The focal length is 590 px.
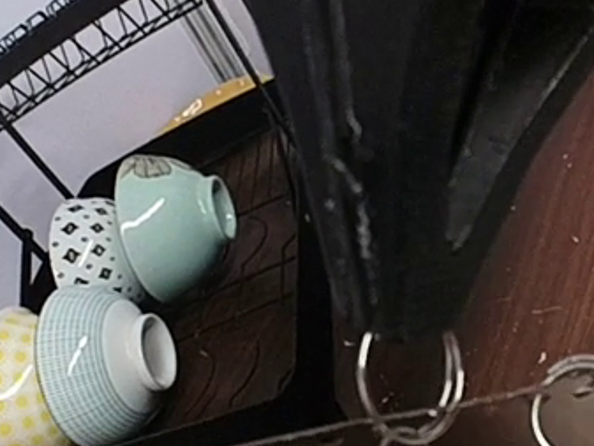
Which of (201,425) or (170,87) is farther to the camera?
(170,87)

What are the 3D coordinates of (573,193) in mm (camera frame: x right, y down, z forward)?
(184, -23, 367)

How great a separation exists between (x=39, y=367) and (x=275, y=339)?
0.508 ft

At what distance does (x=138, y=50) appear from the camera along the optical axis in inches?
30.80

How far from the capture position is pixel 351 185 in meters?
0.075

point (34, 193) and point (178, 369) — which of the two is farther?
point (34, 193)

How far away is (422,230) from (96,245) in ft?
1.312

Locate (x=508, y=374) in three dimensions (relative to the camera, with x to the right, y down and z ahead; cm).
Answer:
(11.1, 8.0, 29.1)

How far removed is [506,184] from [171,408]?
1.176 feet

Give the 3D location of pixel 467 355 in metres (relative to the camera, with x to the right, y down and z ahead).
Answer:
(0.095, 0.073, 0.314)

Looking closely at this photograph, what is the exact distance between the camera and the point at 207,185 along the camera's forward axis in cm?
44.0

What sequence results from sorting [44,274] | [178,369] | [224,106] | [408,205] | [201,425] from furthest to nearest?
[224,106], [44,274], [178,369], [201,425], [408,205]

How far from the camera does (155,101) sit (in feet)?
2.640

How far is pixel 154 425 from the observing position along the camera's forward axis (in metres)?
0.391

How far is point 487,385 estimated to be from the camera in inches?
11.56

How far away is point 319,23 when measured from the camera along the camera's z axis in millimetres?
70

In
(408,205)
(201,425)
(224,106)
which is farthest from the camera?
(224,106)

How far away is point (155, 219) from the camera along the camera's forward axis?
1.367 feet

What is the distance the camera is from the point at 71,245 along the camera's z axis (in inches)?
17.09

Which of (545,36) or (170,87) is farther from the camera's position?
(170,87)

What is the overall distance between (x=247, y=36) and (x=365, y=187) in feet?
2.647

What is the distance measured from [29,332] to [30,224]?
0.341 m

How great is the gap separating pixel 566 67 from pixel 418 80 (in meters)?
0.036
